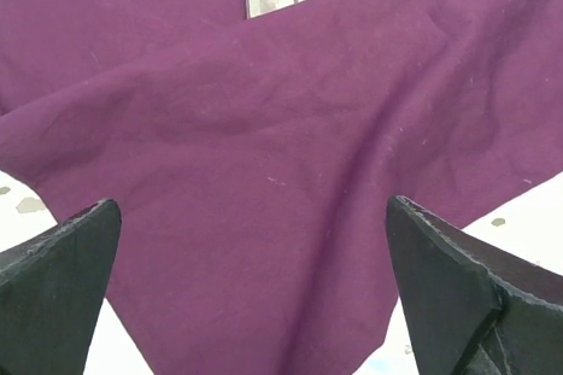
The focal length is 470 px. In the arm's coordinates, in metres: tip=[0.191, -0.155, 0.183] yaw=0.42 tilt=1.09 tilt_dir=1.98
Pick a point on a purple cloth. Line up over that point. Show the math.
Purple cloth: pixel (446, 82)
Where the gripper would land: (258, 228)
Offset right in the image ≈ 0.136 m
Offset up in the image ≈ 0.103 m
Image right, in the arm's axes = (cos(yaw), sin(yaw)) = (cos(0.42), sin(0.42)) = (0.913, 0.408)
Image up, in the arm's axes = (-sin(yaw), cos(yaw)) = (-0.408, 0.913)
Move = offset right × image right + offset up × image up = 0.136 × (0.913, 0.408) + 0.103 × (-0.408, 0.913) = (0.082, 0.150) m
Target = tip + move = (0.191, -0.155) + (0.082, 0.150) = (0.273, -0.005) m
Distance to move = √(0.082² + 0.150²) = 0.171 m
Already lined up (within 0.02 m)? 0.171 ≥ 0.02, so no
